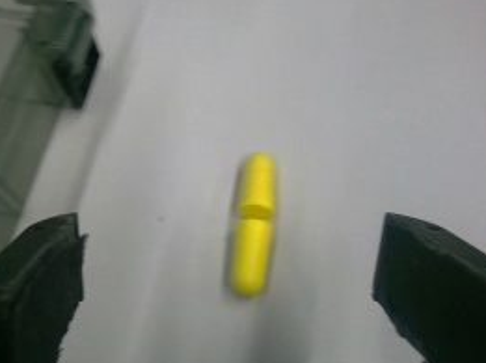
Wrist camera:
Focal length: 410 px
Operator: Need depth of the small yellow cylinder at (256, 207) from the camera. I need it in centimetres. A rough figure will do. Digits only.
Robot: 14
